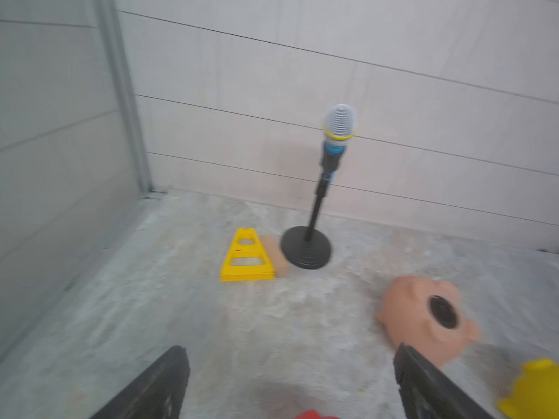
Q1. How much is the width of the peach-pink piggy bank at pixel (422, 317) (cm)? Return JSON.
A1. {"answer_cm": 11.1}

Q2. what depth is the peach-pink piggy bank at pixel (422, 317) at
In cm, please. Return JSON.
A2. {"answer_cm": 30.6}

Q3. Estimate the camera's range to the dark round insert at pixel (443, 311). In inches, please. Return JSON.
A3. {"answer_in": 12.4}

